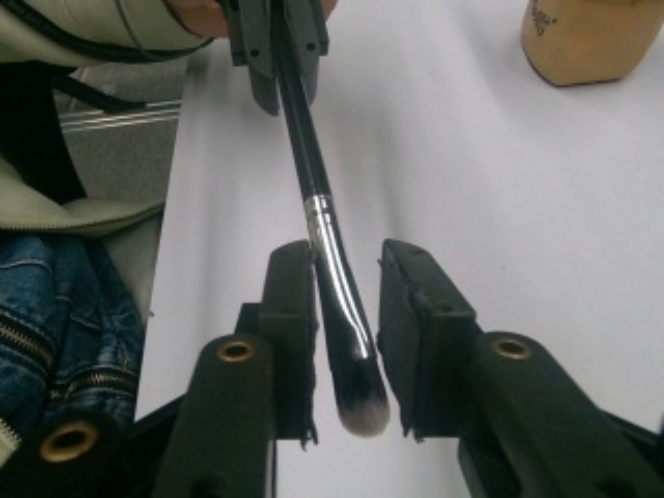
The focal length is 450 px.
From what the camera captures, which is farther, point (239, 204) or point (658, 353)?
point (239, 204)

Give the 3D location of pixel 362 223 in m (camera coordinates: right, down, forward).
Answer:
(0.017, -0.015, 0.257)

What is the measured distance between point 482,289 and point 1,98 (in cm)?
44.3

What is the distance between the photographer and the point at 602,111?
0.961 ft

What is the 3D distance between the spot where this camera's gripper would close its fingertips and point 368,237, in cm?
14.1

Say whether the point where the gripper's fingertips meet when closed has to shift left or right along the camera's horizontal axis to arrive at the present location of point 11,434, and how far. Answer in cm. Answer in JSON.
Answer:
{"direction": "left", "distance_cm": 15.2}

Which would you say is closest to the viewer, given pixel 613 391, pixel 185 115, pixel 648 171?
pixel 613 391

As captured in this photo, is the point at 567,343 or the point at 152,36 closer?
the point at 567,343

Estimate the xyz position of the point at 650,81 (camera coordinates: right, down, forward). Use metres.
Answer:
(0.207, -0.109, 0.305)

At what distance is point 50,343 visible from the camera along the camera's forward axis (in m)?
0.238

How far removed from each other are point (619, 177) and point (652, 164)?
2.2 centimetres

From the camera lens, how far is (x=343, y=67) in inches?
13.16

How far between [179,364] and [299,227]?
98 mm

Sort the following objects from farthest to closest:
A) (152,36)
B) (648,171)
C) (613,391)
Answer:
(152,36) → (648,171) → (613,391)

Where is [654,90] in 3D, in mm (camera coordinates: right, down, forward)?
(207, -102, 300)

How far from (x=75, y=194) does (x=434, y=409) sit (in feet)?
1.775

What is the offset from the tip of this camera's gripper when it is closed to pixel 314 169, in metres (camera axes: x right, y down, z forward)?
(-0.008, -0.030, 0.023)

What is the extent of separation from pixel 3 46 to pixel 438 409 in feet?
1.261

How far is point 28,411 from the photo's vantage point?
0.223 metres

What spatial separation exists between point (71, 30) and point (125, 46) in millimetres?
34

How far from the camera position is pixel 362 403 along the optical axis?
0.258 feet

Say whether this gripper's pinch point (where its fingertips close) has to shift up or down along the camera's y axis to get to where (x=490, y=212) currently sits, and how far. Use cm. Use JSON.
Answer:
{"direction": "up", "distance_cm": 2.7}

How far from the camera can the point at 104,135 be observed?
49.32 inches

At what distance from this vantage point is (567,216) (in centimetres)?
25.2

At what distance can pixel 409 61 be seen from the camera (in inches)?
13.12

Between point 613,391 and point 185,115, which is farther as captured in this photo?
point 185,115

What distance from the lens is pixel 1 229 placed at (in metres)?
0.264
